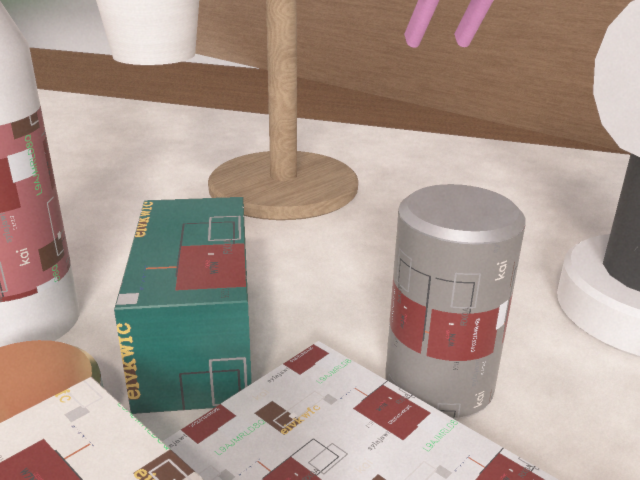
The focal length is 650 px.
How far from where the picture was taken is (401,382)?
37.4 cm

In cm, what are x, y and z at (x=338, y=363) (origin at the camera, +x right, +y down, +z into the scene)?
(1.1, 7.3, 38.7)

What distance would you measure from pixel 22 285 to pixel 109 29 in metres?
0.199

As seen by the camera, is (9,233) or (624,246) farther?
(624,246)

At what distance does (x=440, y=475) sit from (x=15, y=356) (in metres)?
0.239

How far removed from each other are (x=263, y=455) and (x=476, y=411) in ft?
0.419

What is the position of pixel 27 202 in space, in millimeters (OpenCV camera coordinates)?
(-174, -22, 388)

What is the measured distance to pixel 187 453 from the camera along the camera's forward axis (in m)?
0.324

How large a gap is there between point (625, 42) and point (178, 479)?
346 mm

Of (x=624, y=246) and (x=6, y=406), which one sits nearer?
(x=6, y=406)

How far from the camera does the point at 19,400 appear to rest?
1.093 ft

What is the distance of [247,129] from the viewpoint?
82.2 centimetres

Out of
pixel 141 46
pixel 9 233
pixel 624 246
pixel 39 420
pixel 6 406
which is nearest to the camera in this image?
pixel 39 420

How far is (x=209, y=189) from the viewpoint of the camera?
63.5cm

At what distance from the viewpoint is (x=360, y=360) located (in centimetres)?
42.1

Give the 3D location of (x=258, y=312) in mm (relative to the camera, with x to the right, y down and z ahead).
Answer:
(-44, 52, 467)

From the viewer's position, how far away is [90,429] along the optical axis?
272 millimetres

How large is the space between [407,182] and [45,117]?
493 mm

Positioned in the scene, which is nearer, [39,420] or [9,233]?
[39,420]

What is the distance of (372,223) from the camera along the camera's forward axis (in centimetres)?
59.5

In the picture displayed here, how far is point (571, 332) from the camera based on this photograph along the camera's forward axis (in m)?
0.451

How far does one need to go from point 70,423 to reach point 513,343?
0.944 ft

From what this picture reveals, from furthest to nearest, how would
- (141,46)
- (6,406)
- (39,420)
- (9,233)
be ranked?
1. (141,46)
2. (9,233)
3. (6,406)
4. (39,420)
